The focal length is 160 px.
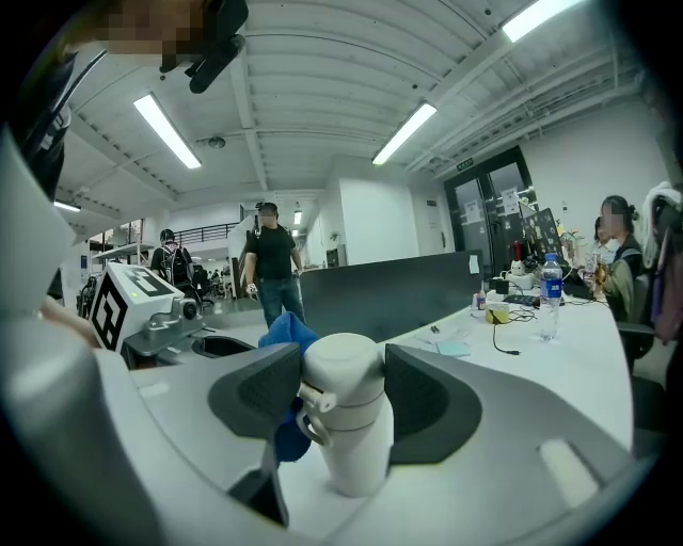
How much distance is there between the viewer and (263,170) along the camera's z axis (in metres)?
2.400

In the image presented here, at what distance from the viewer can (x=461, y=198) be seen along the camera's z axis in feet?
9.984

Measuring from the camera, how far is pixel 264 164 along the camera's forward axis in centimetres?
241.5

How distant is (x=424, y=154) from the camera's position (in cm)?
232.4

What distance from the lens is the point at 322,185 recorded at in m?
3.381

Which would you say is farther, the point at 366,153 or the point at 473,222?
the point at 473,222

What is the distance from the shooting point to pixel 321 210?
11.961 feet

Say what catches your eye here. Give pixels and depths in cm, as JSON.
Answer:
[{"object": "white drink container", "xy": [344, 411], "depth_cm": 9.9}]

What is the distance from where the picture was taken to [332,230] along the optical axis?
3076 mm

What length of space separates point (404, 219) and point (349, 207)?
1.118m

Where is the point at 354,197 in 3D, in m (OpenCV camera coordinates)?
(0.206, -1.169, 2.575)

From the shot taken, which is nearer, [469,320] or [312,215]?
[469,320]

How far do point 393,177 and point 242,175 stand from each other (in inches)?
115.07

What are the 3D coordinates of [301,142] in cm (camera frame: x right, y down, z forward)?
(-62.4, -191.2, 206.8)

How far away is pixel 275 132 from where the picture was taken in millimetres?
1761

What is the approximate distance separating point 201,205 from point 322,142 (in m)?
3.042

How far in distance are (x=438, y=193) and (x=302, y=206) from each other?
3.482 metres

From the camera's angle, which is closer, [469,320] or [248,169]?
[469,320]
